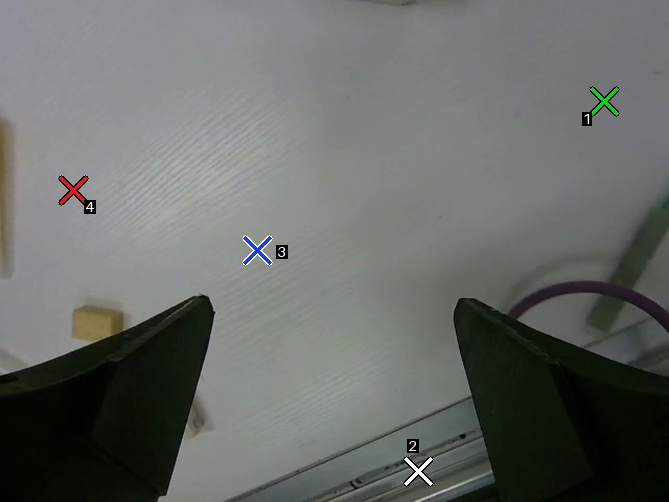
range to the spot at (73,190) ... 285 mm
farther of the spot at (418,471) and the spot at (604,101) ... the spot at (418,471)
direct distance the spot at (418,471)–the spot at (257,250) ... 183 mm
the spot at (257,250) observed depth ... 268 mm
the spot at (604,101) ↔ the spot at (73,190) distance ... 337 mm
